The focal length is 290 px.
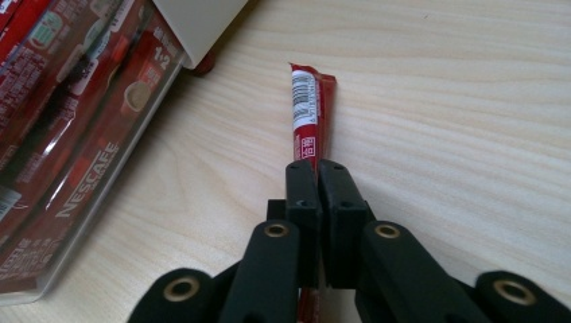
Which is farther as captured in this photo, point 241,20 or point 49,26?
point 241,20

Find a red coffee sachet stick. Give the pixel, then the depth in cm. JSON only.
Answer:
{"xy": [309, 106], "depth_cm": 12.4}

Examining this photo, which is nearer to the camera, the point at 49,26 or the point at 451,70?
the point at 49,26

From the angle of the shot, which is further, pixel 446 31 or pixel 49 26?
pixel 446 31

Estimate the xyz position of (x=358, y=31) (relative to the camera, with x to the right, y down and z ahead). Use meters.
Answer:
(0.043, -0.076, 0.171)

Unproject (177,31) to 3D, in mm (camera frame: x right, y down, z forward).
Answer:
(-52, -63, 140)

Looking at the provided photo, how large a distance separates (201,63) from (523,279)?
172mm

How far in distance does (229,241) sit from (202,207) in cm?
2.2

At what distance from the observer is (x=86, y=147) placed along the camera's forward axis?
0.413ft

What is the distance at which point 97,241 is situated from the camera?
0.468ft

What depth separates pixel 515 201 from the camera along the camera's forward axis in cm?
11.2

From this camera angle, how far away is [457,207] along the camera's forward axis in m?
0.116

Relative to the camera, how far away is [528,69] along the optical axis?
13.6cm

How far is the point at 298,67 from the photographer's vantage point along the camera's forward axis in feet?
0.491

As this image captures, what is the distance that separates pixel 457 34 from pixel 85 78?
17.9 cm

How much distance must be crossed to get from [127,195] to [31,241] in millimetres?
42

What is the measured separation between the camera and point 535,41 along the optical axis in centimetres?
14.3

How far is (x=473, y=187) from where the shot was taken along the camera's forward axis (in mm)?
118
